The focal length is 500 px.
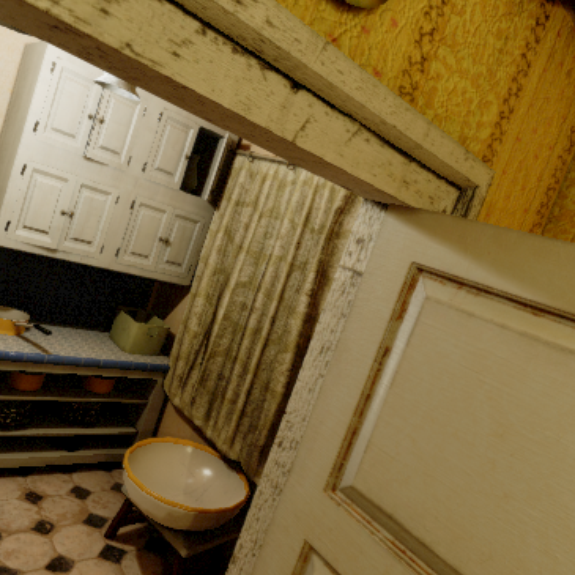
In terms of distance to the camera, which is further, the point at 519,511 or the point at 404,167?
the point at 404,167

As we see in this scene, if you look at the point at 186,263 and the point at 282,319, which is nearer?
the point at 282,319

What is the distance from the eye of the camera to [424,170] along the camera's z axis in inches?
53.1

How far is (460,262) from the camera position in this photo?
1.26 m

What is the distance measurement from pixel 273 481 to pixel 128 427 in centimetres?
224

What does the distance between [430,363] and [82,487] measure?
8.98 feet

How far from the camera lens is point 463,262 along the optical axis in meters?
1.26

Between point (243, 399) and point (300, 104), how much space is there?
2.11m

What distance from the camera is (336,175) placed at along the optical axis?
129 centimetres

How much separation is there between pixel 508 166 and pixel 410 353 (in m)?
0.79

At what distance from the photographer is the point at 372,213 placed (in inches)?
60.1

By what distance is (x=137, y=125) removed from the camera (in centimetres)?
300

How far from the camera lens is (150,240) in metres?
3.27

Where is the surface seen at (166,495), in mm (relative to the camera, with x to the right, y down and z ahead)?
(-676, 1152, 2767)

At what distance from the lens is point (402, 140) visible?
1226 mm

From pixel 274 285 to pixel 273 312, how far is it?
175mm

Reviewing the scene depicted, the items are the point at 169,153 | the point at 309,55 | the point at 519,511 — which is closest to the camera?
the point at 309,55

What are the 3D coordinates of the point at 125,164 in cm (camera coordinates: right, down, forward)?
(-98, -74, 302)

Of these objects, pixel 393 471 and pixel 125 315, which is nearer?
pixel 393 471

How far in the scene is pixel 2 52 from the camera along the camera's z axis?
9.39 feet

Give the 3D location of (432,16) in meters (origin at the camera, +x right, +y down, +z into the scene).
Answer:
(0.35, -0.66, 1.24)

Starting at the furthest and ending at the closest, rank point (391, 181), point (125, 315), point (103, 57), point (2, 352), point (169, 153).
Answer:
point (125, 315) > point (169, 153) > point (2, 352) > point (391, 181) > point (103, 57)

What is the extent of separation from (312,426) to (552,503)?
66 centimetres
